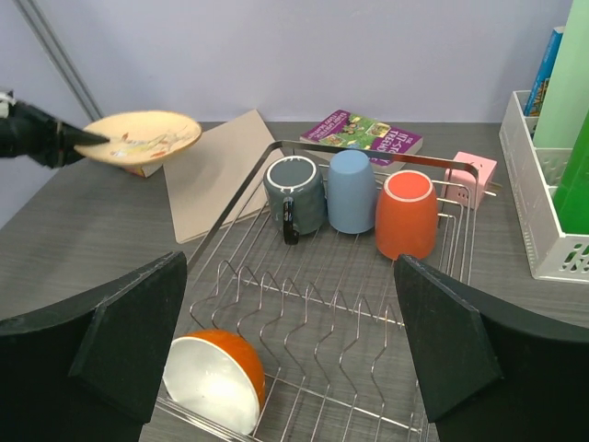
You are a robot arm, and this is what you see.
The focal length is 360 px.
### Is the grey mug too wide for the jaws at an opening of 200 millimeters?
No

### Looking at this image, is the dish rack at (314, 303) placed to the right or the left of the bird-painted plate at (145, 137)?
Right

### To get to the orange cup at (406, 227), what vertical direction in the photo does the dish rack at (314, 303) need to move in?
Up

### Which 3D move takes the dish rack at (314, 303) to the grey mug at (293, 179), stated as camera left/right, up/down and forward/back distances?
29 millimeters to the left, 170 millimeters up, 6 millimeters forward

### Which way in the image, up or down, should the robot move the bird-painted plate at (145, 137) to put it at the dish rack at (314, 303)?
Down

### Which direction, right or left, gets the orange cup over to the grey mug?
Left

